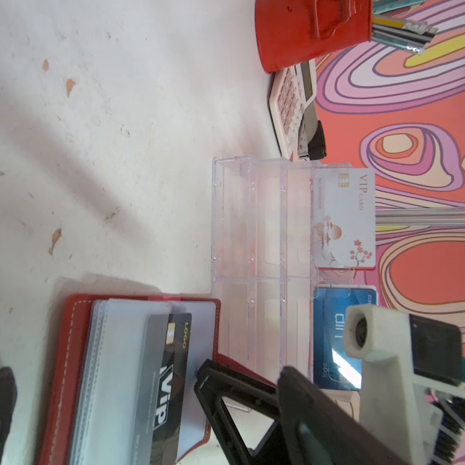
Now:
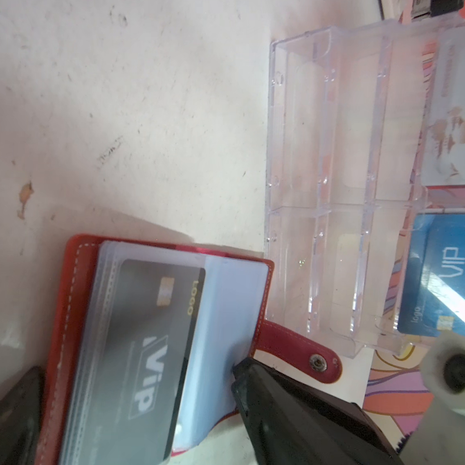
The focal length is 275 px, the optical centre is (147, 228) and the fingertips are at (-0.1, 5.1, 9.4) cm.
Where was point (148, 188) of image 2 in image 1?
[133, 247]
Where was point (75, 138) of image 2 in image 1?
[92, 203]
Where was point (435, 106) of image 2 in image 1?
[316, 214]
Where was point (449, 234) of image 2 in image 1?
[336, 303]
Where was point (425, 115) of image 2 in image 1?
[311, 220]
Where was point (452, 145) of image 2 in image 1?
[329, 240]
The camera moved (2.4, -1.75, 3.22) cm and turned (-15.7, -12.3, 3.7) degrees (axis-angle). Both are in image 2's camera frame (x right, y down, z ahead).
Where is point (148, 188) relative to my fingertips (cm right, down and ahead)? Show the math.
Same point in image 1: (133, 247)
Lens distortion: small
With the camera's turn undone = (133, 247) rotated by (15.7, 12.3, -3.7) degrees = (192, 169)
Parallax in x = 192 - 148 = 44 px
Pixels from centre = 192 - 147 = 45 px
Depth = (focal length * move right - pixels from centre * move ahead) / parallax = (275 * 2.4 - 45 * 3.22) / 44 = (660 - 144.9) / 44 = 515.1 / 44 = 11.7 cm
Right of the camera = (x - centre x) * depth / focal length = (148 - 147) * 11.7 / 275 = 0.0 cm
Down from the camera = (y - centre y) * depth / focal length = (188 - 228) * 11.7 / 275 = -1.7 cm
From the fingertips = (right, down, depth) - fingertips = (0.0, -1.7, 11.7) - (-0.1, 5.1, 9.4) = (0.1, -6.8, 2.3) cm
Between the fingers? no
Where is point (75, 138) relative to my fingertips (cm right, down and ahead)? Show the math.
Same point in image 1: (92, 203)
Lens distortion: small
With the camera's turn undone = (92, 203) rotated by (15.7, 12.3, -3.7) degrees = (146, 126)
Parallax in x = 146 - 75 = 71 px
Pixels from centre = 146 - 147 = -1 px
Depth = (focal length * move right - pixels from centre * move ahead) / parallax = (275 * 2.4 - (-1) * 3.22) / 71 = (660 - (-3.22)) / 71 = 663.22 / 71 = 9.3 cm
Right of the camera: about -2.4 cm
Down from the camera: about -2.9 cm
From the fingertips = (right, down, depth) - fingertips = (-2.4, -2.9, 9.3) - (-0.1, 5.1, 9.4) = (-2.3, -8.0, -0.1) cm
Between the fingers? no
